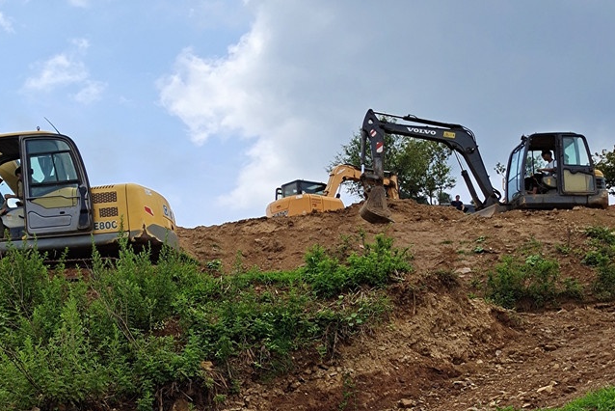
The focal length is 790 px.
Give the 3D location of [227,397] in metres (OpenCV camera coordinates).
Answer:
(-0.71, 1.72, 7.04)

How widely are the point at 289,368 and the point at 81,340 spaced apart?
2.02 m

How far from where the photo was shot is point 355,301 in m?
8.54

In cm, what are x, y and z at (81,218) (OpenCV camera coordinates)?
(-341, 20, 1173)

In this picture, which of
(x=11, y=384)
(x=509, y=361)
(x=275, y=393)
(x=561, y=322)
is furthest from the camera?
(x=561, y=322)

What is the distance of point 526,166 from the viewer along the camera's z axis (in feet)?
62.1

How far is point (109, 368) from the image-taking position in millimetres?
6592

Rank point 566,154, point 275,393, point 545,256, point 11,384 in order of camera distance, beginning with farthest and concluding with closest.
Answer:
1. point 566,154
2. point 545,256
3. point 275,393
4. point 11,384

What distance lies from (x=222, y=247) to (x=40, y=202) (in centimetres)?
582

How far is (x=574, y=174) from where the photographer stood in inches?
741

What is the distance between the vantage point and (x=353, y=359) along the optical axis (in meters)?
7.82

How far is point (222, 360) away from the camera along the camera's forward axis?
7302mm

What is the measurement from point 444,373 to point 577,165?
12086 millimetres

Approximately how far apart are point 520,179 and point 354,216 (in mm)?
4137

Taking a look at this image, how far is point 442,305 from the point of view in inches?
358

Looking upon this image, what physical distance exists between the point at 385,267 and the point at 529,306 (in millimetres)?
3502

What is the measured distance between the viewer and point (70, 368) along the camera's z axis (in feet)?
20.7

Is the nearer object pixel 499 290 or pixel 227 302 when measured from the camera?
pixel 227 302

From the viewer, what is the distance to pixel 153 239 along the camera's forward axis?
1219cm

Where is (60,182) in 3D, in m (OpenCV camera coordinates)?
(-3.75, -0.34, 11.77)

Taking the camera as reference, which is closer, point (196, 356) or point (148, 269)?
point (196, 356)

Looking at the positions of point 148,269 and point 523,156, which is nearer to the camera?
point 148,269

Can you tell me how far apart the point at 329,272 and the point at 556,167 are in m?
11.4
